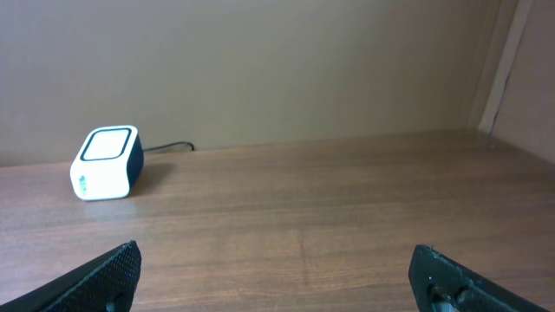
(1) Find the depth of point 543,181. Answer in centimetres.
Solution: 46.0
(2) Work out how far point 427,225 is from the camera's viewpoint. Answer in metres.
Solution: 0.375
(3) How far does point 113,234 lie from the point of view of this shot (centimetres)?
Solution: 38.7
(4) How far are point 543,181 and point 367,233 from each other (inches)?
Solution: 13.4
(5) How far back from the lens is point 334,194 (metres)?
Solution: 0.449
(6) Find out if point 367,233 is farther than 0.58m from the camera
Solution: no
